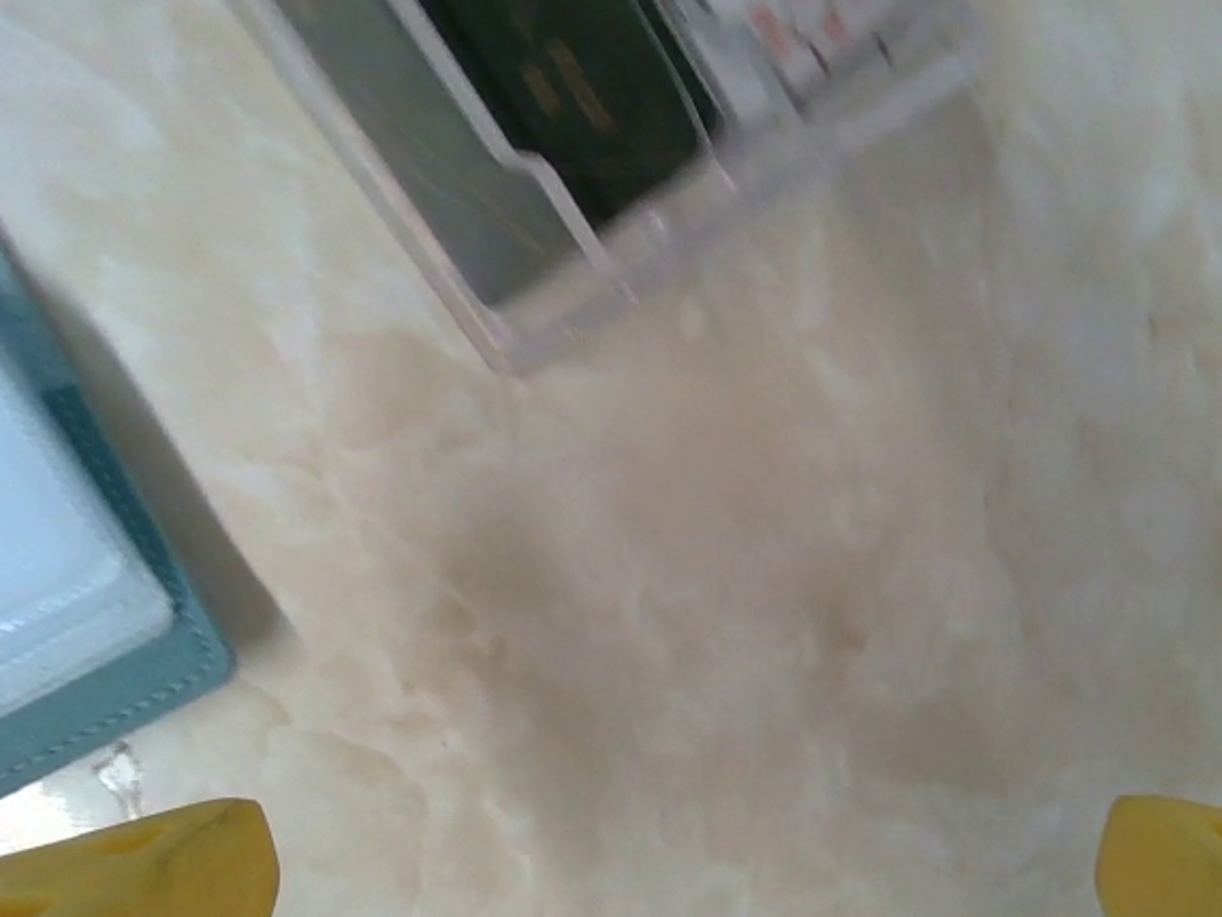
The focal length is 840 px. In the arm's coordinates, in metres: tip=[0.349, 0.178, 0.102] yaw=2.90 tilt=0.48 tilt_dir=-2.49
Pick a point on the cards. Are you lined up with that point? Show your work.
Cards: pixel (580, 110)
Going straight down, the gripper lands at: (550, 654)
Offset right in the image: about 0.000 m
Offset up in the image: about 0.100 m
Image right, in the arm's axes = (cos(yaw), sin(yaw)) = (cos(2.90), sin(2.90)) = (-0.971, 0.239)
Image up, in the arm's axes = (-sin(yaw), cos(yaw)) = (-0.239, -0.971)
Move = offset right * image right + offset up * image up = 0.000 * (-0.971, 0.239) + 0.100 * (-0.239, -0.971) = (-0.024, -0.097) m
Target = tip + move = (0.349, 0.178) + (-0.024, -0.097) = (0.325, 0.081) m
Length of the move = sqrt((-0.024)^2 + (-0.097)^2) = 0.100 m
Lined up (within 0.02 m)? 0.100 >= 0.02, so no
